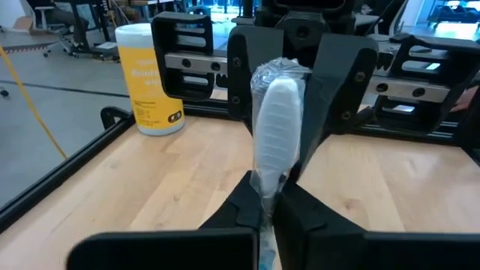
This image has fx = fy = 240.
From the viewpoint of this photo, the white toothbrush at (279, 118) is 3.1 in away.
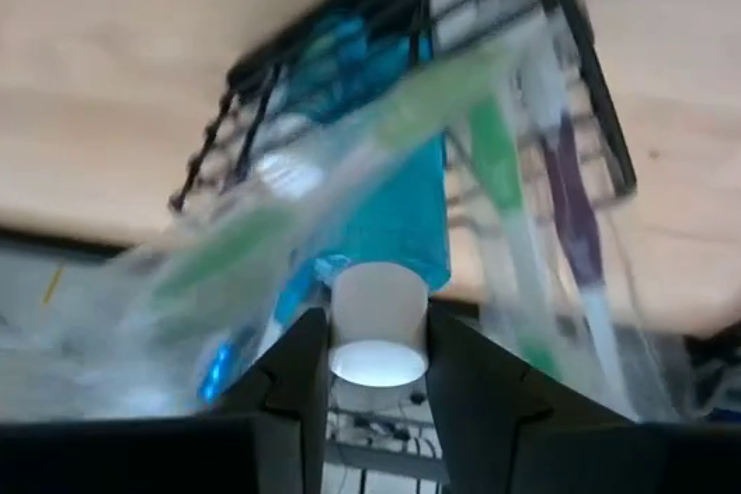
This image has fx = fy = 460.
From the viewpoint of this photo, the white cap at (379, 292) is 3.8 in away.
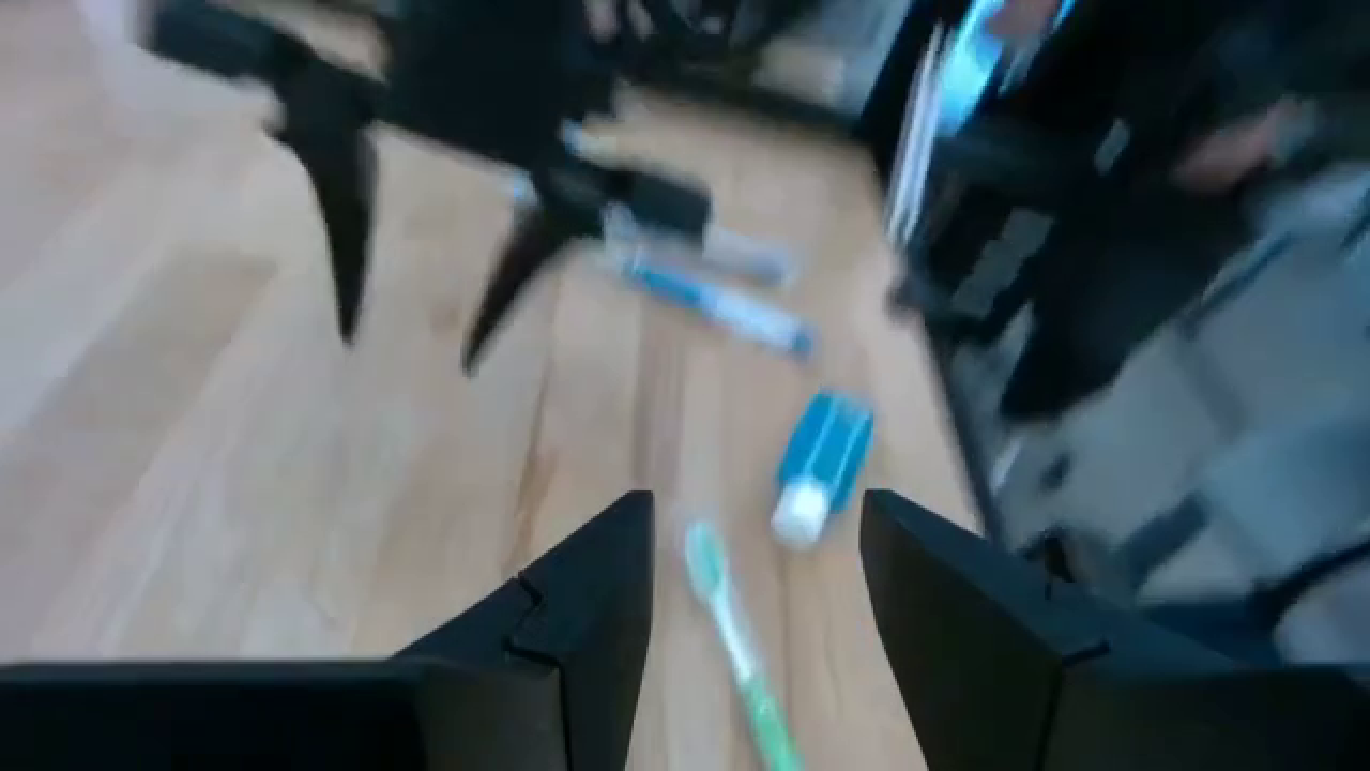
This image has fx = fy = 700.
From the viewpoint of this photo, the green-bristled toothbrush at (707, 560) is 11.6 in away.
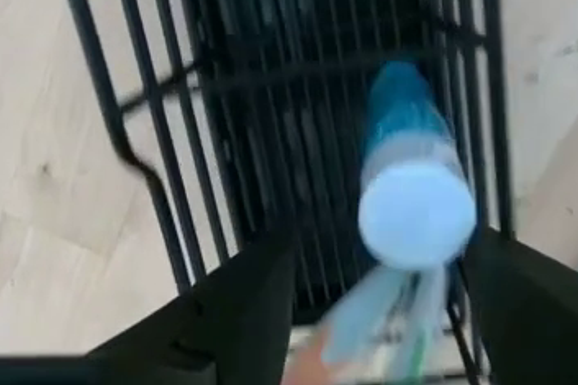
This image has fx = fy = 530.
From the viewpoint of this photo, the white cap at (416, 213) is 3.6 in away.
